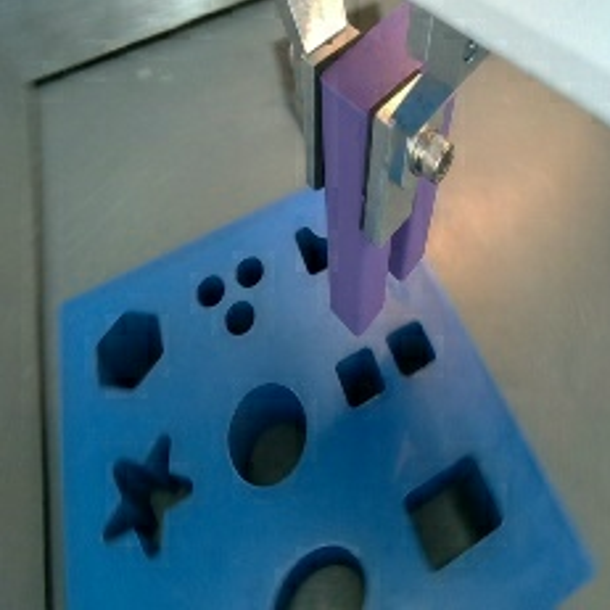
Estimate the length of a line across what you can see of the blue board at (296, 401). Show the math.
Actual size ≈ 24.8 cm
Edges: (62, 401), (500, 401)
Size in pixels = 500 - 62 = 438 px
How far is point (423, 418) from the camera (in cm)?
22.3
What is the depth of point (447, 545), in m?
0.238
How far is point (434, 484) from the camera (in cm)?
22.3
